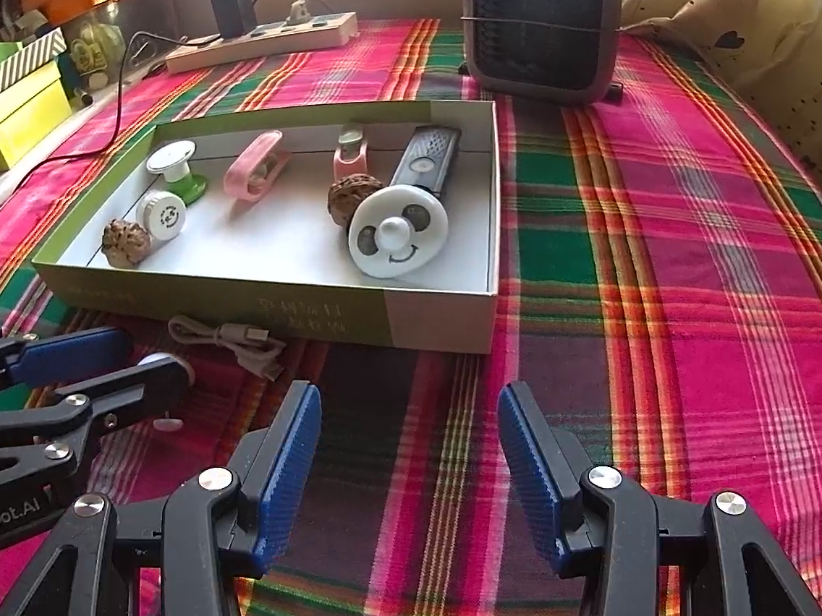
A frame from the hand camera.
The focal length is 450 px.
Question: What's the actual width across the white panda-face disc located at x=398, y=231? (Unit: mm)
Answer: It measures about 44 mm.

Question: What is the depth value of the white round gadget located at x=160, y=211? (Unit: mm)
Answer: The depth is 219 mm.

